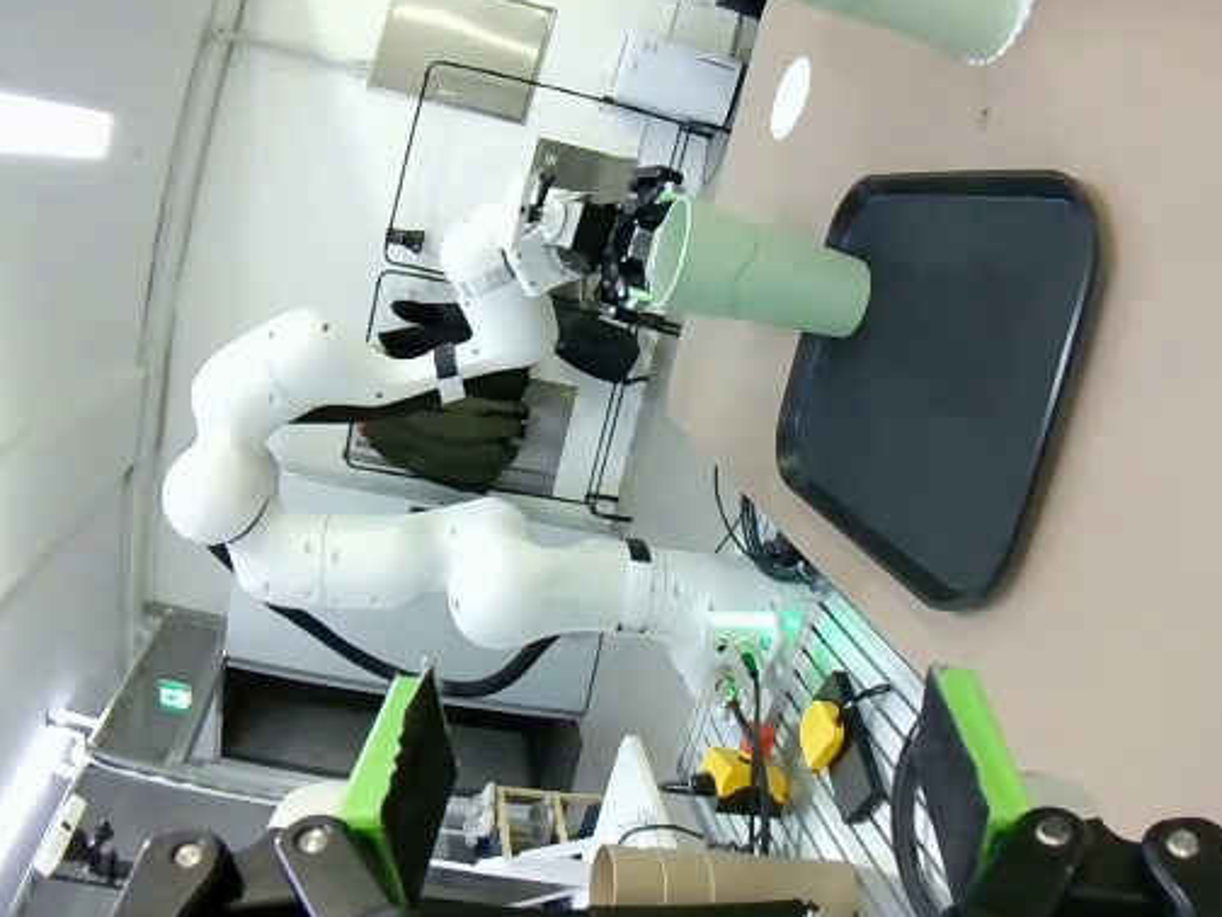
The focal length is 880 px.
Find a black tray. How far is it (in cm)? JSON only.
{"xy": [917, 418], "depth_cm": 57.7}
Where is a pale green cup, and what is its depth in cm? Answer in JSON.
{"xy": [718, 265], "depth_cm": 62.2}
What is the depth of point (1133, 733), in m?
0.344
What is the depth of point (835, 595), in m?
0.925
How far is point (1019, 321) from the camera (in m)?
0.483
